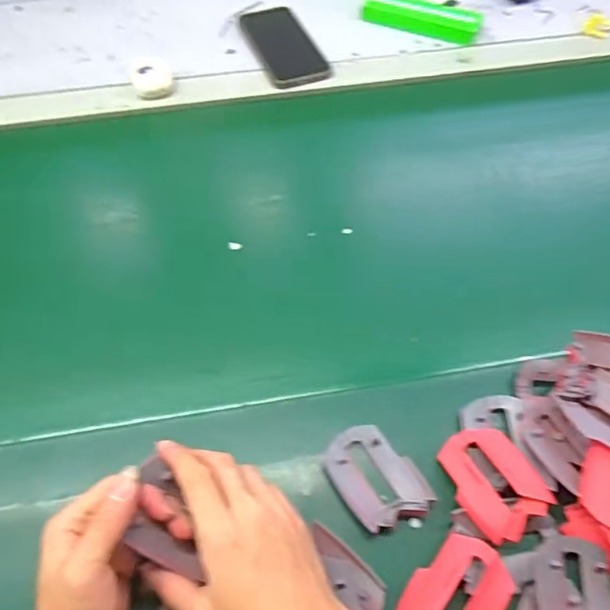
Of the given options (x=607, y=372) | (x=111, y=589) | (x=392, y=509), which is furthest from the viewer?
(x=607, y=372)

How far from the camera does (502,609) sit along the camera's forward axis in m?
0.370

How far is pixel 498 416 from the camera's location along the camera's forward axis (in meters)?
0.450

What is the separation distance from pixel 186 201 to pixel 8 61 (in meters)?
0.514

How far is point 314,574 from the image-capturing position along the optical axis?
327 millimetres

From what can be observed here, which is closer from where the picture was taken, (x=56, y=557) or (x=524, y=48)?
(x=56, y=557)

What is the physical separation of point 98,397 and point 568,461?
1.064 m

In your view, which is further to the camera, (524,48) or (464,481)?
(524,48)

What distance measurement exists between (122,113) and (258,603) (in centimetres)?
55.3

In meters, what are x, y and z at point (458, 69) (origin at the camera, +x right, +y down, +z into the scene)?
(0.186, -0.286, 0.705)

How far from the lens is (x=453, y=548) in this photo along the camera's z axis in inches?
15.01

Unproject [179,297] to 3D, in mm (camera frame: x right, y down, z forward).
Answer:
(-286, -16, 1263)

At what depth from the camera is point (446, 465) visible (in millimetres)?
422

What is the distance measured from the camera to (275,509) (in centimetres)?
34.3

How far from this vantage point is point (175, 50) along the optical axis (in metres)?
0.730

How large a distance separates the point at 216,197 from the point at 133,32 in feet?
1.529

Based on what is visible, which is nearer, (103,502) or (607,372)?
(103,502)

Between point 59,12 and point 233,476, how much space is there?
2.353 feet

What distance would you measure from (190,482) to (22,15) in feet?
2.382

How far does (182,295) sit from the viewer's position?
125.9 cm

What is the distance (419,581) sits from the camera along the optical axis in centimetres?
37.2

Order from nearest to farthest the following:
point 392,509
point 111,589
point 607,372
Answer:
1. point 111,589
2. point 392,509
3. point 607,372

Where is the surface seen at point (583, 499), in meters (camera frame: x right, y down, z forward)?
(0.196, 0.138, 0.394)
